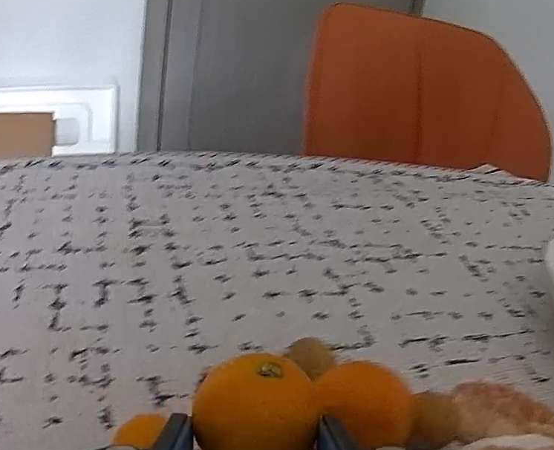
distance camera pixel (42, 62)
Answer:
149.3 cm
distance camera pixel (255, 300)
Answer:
28.9 cm
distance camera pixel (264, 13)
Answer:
160.8 cm
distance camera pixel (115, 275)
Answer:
29.3 cm
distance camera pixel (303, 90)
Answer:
175.2 cm
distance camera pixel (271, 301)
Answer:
29.1 cm
